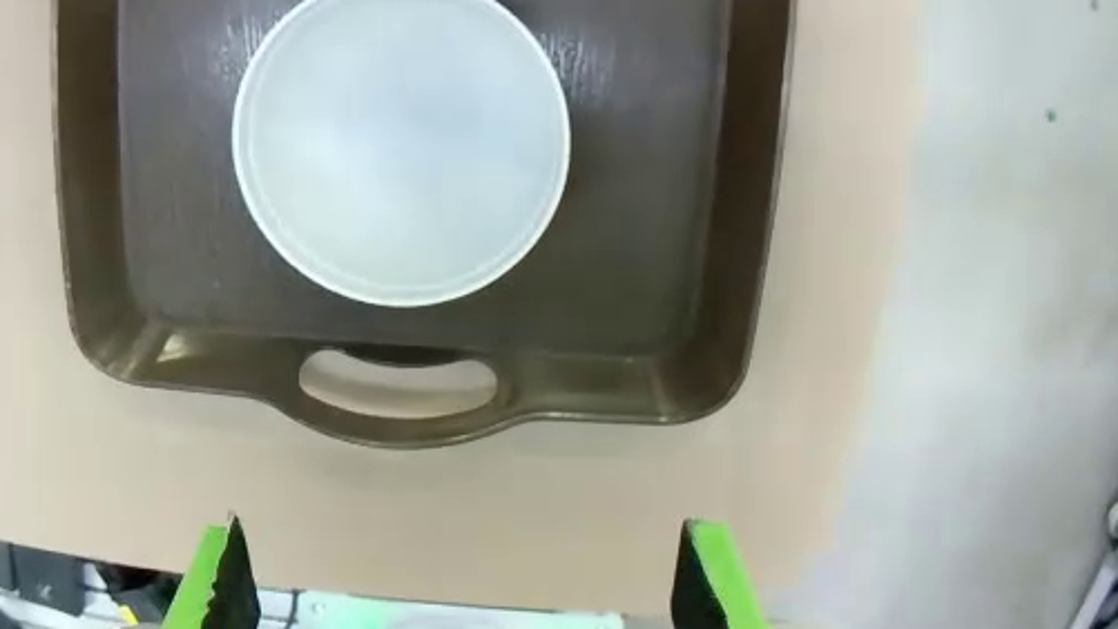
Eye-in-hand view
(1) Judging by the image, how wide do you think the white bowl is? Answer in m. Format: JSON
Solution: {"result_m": 0.115}
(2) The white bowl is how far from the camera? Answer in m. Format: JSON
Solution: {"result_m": 0.306}
